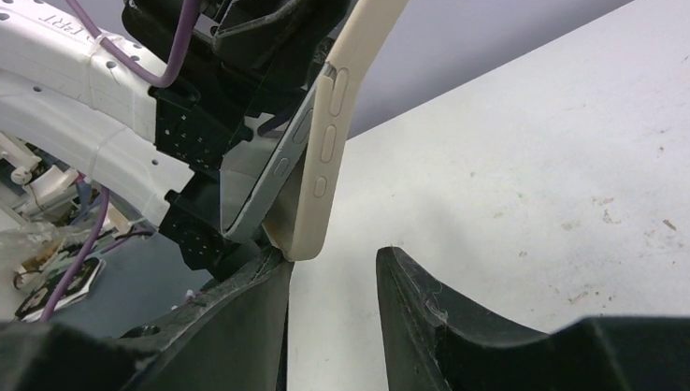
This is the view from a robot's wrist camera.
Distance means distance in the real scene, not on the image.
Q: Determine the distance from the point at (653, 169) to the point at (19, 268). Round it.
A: Approximately 296 cm
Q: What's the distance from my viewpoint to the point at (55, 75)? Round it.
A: Approximately 32 cm
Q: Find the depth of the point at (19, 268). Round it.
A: Approximately 232 cm
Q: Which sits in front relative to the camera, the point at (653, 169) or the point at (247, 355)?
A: The point at (247, 355)
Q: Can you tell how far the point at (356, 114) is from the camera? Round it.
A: Approximately 70 cm
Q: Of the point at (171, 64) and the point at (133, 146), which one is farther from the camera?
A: The point at (133, 146)
